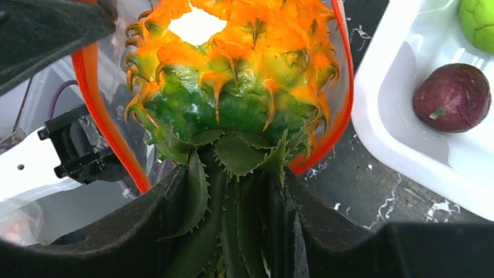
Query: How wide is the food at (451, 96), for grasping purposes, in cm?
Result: ~5.6 centimetres
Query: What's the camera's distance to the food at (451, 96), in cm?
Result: ~27.0 centimetres
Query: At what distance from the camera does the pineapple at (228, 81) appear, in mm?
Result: ~127 millimetres
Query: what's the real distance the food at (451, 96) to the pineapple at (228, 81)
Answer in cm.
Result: ~21.4 centimetres
